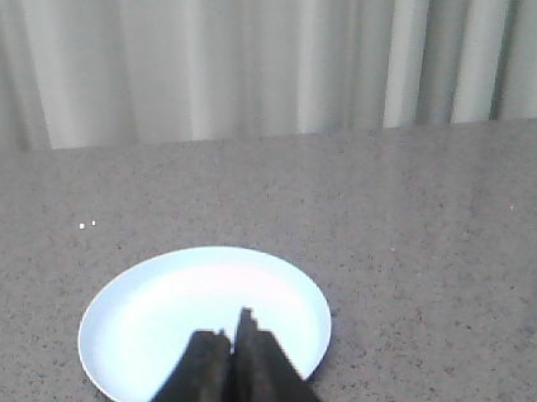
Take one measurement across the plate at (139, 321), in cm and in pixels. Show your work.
Physical span ~ 18.5 cm
Opposite edges: (79, 346), (325, 298)
Apparent span = sqrt((325 - 79)**2 + (346 - 298)**2) = 251 px
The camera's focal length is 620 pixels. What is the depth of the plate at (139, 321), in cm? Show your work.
Distance from the camera = focal length * physical span / apparent span = 620 * 18.5 / 251 = 45.7 cm
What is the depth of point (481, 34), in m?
0.705
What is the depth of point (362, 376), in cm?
42.9
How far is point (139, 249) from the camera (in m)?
0.570
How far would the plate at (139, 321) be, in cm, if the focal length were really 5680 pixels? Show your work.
Distance from the camera = focal length * physical span / apparent span = 5680 * 18.5 / 251 = 418.6 cm
